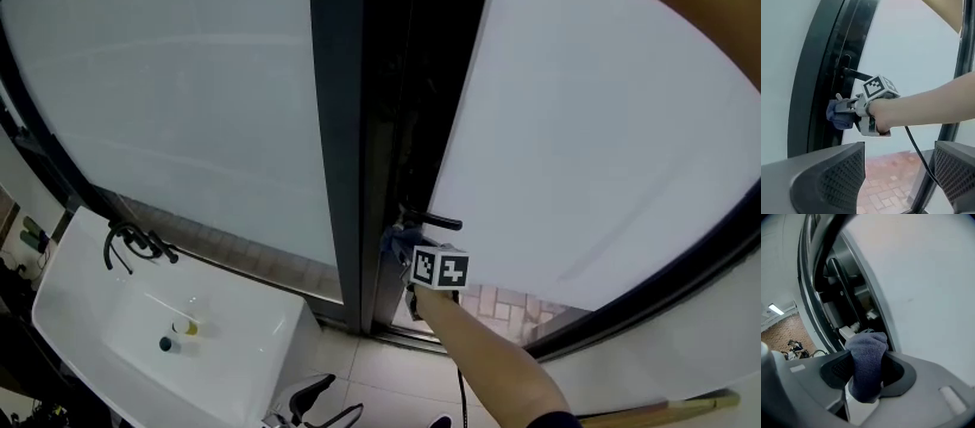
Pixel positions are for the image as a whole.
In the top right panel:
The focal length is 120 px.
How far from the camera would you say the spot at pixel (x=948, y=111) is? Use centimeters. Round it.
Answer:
23 centimeters
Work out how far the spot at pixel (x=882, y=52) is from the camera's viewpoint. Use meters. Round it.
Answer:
0.47 meters
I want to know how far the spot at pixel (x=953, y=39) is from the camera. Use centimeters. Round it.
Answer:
60 centimeters
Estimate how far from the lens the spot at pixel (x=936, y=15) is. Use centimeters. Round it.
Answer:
51 centimeters
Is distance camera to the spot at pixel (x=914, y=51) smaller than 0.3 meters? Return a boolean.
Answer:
false
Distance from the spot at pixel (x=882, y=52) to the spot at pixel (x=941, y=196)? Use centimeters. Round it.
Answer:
119 centimeters
